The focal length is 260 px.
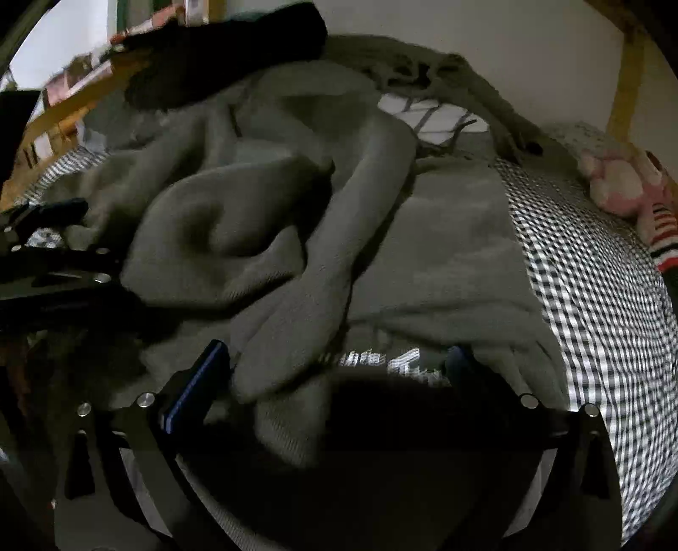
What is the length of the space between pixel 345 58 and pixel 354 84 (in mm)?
170

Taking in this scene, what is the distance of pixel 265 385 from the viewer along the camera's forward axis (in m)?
0.110

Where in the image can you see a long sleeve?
(339, 237)

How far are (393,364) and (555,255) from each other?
0.254 metres

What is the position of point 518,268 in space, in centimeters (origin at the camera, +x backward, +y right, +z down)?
(-15.3, 12.6, -0.3)

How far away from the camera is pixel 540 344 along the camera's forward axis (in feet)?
0.385

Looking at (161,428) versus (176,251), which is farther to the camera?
(176,251)

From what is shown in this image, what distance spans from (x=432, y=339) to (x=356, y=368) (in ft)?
0.148

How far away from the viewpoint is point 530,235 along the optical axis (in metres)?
0.250

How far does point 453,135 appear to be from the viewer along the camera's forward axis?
0.372 meters

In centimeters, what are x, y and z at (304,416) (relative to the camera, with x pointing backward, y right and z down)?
(-11.2, -1.8, 7.0)

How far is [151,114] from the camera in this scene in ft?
1.168

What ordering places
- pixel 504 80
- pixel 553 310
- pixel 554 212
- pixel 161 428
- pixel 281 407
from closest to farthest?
1. pixel 161 428
2. pixel 281 407
3. pixel 553 310
4. pixel 554 212
5. pixel 504 80

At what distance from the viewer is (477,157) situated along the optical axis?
384 mm

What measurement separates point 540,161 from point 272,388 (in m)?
0.684

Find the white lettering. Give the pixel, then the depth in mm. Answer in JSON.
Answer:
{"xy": [382, 360], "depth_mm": 136}

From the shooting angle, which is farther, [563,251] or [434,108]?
[434,108]

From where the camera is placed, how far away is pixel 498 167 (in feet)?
1.265

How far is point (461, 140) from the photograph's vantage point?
376mm

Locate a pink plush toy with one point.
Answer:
(615, 182)
